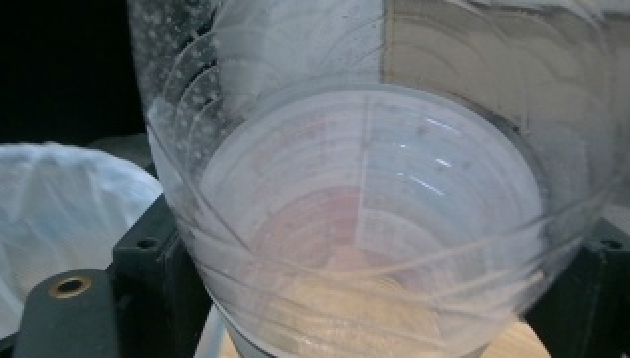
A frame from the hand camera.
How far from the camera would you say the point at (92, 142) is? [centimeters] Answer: 169.7
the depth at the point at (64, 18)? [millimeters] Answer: 1430
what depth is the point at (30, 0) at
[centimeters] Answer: 132.8
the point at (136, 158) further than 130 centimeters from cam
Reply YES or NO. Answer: YES
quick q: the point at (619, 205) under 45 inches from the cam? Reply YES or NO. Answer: NO
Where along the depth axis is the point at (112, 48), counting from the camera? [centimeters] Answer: 159.4
